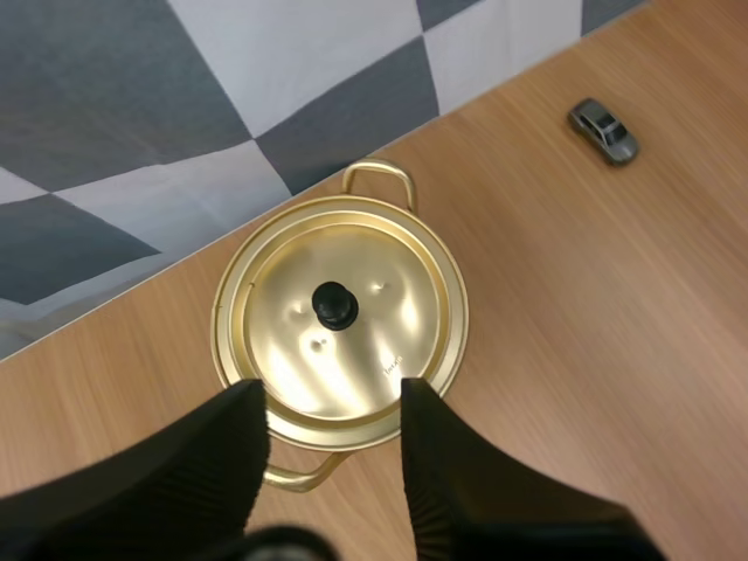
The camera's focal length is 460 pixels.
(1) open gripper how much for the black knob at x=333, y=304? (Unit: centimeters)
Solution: 3 cm
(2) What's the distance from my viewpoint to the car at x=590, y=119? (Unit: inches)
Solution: 15 in
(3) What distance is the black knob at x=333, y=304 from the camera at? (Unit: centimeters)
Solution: 27 cm
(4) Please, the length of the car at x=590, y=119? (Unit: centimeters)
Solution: 6 cm
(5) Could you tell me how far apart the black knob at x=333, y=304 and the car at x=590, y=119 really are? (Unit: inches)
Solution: 11 in
